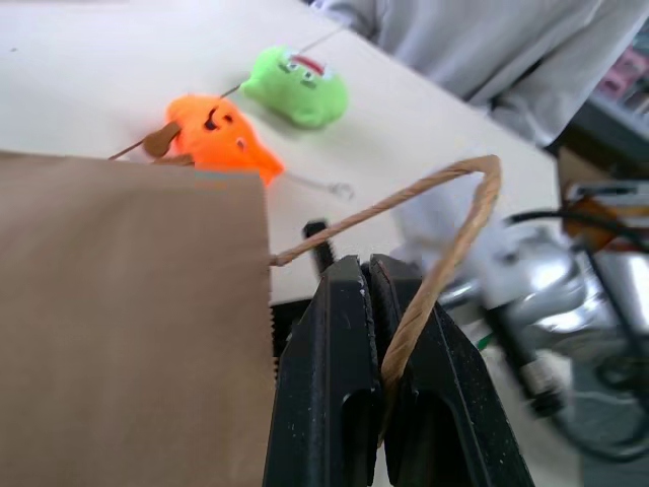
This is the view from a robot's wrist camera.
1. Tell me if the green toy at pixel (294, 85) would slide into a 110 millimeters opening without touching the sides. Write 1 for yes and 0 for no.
1
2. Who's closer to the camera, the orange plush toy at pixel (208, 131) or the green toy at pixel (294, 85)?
The orange plush toy, it seems.
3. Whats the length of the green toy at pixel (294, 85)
It comes to about 94 millimeters.
